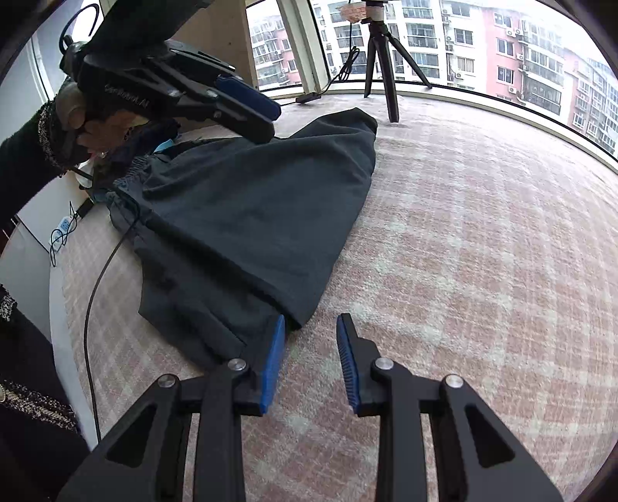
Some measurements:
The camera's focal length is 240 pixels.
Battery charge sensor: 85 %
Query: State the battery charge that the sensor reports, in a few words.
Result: 85 %
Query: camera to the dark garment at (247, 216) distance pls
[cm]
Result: 21.0
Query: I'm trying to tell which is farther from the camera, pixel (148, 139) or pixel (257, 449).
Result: pixel (148, 139)
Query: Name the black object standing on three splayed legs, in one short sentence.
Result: It is a tripod.
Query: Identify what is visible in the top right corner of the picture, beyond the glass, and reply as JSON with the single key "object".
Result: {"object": "apartment buildings"}
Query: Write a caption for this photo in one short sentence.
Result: A dark piece of cloth lies on a checked surface beside a window, with grippers in view.
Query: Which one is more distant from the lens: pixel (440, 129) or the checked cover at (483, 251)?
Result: pixel (440, 129)
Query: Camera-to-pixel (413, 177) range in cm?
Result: 22.6
